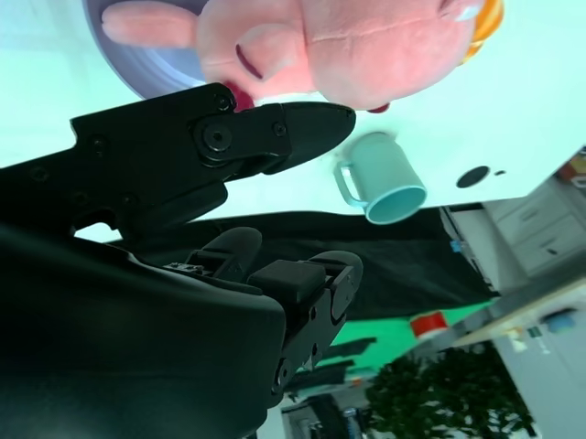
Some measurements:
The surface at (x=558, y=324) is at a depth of 179.0 centimeters.
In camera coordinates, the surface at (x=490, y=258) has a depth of 176.0 centimeters.
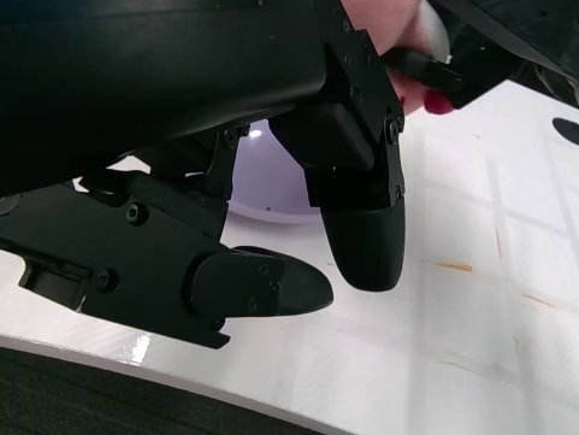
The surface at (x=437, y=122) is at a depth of 51.2 centimeters.
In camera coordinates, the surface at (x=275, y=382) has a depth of 27.8 centimeters.
